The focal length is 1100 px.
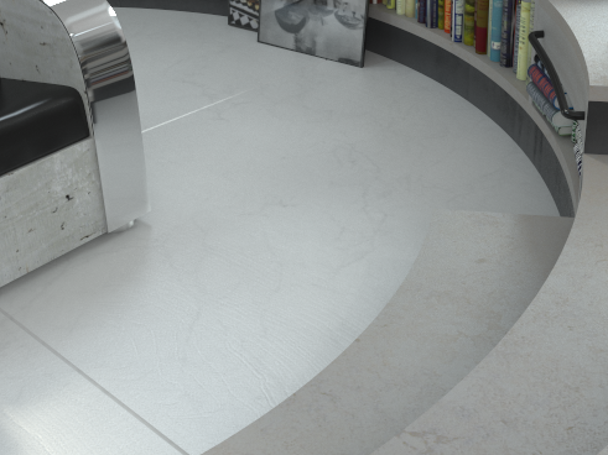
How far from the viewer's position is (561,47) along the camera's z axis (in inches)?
113

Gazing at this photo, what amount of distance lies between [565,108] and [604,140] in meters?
0.13

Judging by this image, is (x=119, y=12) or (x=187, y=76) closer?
(x=187, y=76)

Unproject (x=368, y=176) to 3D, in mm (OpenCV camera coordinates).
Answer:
(189, -151, 3214)

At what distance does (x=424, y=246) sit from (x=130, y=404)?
0.75 meters

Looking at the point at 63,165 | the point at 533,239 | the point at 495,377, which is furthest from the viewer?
the point at 63,165

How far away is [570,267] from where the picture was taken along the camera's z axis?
2126 mm

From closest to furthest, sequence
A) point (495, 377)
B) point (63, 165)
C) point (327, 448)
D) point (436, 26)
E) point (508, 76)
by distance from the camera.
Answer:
point (495, 377) → point (327, 448) → point (63, 165) → point (508, 76) → point (436, 26)

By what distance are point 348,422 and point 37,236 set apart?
1088 millimetres

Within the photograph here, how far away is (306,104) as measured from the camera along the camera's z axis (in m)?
3.67

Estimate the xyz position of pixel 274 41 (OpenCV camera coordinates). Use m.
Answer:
(-0.11, -0.71, 4.13)

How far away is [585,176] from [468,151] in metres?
0.90

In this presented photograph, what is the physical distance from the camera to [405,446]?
1714mm

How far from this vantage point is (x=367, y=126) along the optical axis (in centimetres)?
350

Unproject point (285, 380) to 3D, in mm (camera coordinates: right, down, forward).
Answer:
(-40, 333, 2416)

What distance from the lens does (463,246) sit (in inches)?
99.8

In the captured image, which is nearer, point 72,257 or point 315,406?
point 315,406

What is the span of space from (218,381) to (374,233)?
2.34 ft

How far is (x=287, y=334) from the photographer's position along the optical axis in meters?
2.56

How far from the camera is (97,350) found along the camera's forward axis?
254 cm

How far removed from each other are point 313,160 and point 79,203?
0.79 metres

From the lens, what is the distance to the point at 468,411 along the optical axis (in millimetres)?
1779
